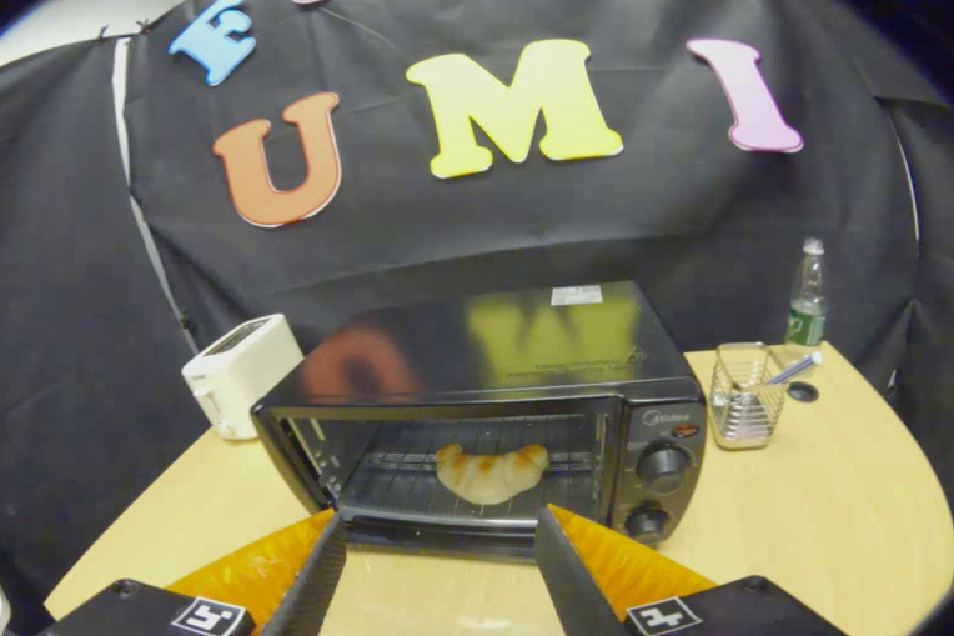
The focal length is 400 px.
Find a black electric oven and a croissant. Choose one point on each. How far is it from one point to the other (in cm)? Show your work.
Black electric oven: at (508, 369), depth ≈ 26.1 cm
Croissant: at (492, 469), depth ≈ 33.4 cm
Gap in the image plane ≈ 10.0 cm
Depth gap = 33.4 - 26.1 = 7.3 cm
Straight-line distance = √(gap in the image plane² + depth gap²) = √(10.0² + 7.3²) = 12.4 cm
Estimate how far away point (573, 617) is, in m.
0.087
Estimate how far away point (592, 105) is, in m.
0.542
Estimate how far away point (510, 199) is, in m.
0.658
